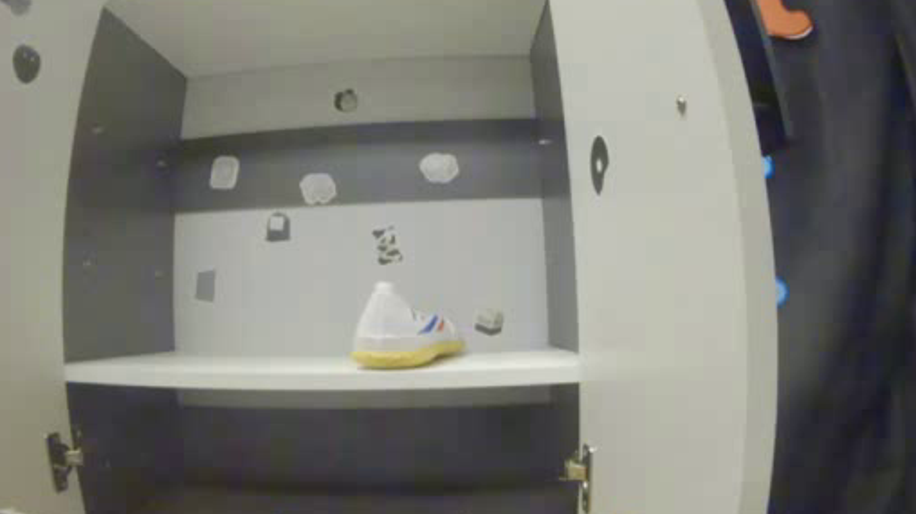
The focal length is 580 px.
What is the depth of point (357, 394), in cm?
69.5
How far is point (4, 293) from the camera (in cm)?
37.6
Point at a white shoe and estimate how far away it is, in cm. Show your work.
Location: (408, 336)
Opposite edges: (360, 316), (441, 356)
Apparent size = √((441 − 360)² + (356 − 316)²) = 90 px
Actual size ≈ 7.8 cm
Depth = focal length × actual size / apparent size = 580 × 7.8 / 90 = 50.3 cm
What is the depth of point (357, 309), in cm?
75.9
